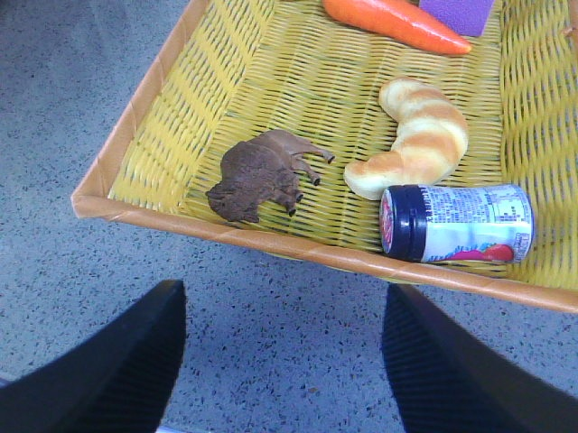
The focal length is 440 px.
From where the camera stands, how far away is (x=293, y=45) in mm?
395

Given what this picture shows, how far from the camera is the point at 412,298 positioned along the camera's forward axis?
10.4 cm

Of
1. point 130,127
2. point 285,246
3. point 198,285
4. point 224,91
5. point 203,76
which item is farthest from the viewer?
point 224,91

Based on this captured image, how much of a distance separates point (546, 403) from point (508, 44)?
1.308ft

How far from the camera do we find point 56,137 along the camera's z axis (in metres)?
0.346

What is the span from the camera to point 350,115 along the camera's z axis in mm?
354

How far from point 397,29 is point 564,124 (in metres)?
0.163

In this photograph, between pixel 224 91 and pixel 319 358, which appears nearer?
pixel 319 358

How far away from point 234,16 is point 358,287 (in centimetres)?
23.4

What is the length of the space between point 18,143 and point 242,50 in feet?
0.620

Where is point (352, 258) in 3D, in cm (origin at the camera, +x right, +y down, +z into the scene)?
(3.2, 2.5, 21.4)

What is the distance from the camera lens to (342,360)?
0.261 m

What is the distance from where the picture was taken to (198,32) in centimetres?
31.7

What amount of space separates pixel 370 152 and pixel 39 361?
0.839ft

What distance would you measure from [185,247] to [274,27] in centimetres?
22.7

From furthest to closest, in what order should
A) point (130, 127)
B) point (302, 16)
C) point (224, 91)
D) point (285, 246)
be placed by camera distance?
point (302, 16), point (224, 91), point (130, 127), point (285, 246)

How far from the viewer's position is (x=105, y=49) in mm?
396

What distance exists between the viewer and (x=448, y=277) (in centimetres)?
21.5

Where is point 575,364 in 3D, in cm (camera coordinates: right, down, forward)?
(17.0, 9.3, 26.3)

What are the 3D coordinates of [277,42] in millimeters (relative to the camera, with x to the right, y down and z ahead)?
(-7, -145, 397)

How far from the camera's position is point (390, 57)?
0.390m

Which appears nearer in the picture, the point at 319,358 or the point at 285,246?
the point at 285,246

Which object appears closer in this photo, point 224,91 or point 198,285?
point 198,285
